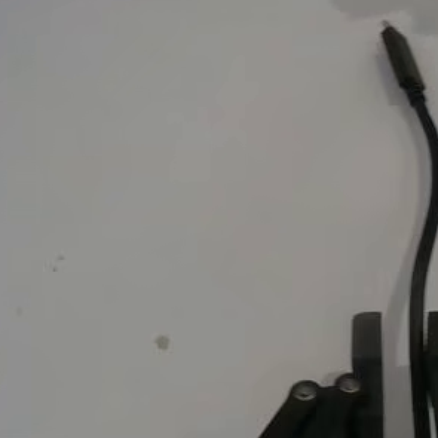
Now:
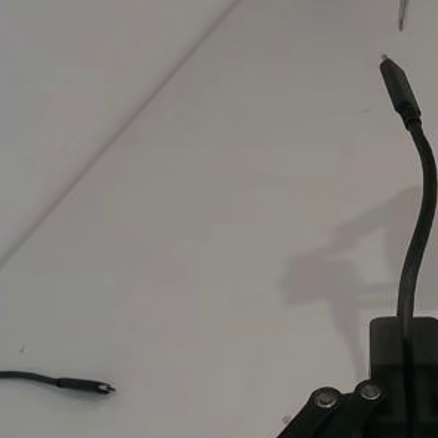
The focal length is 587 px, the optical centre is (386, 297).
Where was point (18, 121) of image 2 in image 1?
out of view
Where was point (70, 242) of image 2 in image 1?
out of view
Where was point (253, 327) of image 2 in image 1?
[117, 191]
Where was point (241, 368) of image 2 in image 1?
[102, 253]
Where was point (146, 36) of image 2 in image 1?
out of view
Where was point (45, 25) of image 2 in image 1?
out of view
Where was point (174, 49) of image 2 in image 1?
out of view
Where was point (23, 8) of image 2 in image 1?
out of view
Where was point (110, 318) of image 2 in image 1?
out of view
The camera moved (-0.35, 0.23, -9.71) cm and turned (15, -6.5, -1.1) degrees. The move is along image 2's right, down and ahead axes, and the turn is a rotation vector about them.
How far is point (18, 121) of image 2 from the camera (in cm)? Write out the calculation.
Same point in image 1: out of view, so can't triangulate
Depth by eye ~ 49.1 cm
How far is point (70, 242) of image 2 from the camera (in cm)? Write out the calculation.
Same point in image 1: out of view, so can't triangulate
Depth by eye ~ 47.2 cm
